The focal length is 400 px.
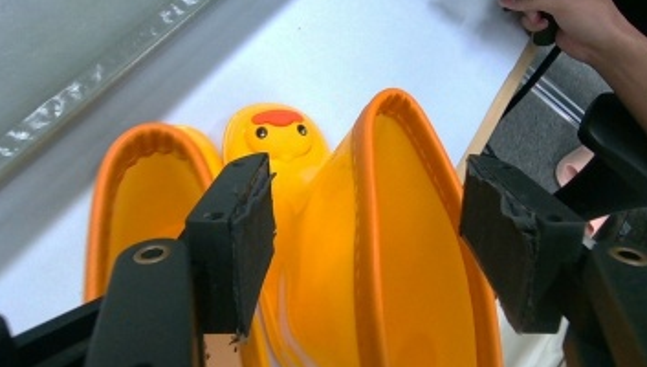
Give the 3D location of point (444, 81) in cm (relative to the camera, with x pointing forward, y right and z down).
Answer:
(40.7, 12.5, -10.5)

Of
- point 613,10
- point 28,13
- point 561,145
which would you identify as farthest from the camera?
point 561,145

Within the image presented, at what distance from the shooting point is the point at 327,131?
0.355 m

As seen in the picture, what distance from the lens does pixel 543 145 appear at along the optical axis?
4.270ft

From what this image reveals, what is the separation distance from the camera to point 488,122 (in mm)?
419

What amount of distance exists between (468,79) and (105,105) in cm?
34.1

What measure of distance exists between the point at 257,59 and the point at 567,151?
1.310 metres

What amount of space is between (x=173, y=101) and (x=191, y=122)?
0.022 metres

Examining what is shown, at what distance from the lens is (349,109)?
36.8 cm

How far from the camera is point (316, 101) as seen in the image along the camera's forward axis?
0.362m

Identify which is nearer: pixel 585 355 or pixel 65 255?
pixel 585 355

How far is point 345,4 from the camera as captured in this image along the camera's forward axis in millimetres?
404

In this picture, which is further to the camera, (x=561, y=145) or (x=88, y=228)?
(x=561, y=145)

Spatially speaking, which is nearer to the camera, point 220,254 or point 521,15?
point 220,254

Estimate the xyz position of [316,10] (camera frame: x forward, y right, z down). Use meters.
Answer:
(0.392, -0.007, -0.169)

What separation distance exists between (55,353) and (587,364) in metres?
0.091

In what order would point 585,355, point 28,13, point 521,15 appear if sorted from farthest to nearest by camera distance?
point 521,15, point 28,13, point 585,355

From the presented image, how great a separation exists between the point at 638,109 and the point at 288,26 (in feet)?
1.288

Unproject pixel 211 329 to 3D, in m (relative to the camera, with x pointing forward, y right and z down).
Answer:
(0.084, -0.023, 0.031)

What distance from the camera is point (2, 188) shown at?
0.915ft

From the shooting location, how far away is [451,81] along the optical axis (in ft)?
1.346

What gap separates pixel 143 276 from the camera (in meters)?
0.069

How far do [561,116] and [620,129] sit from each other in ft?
3.398
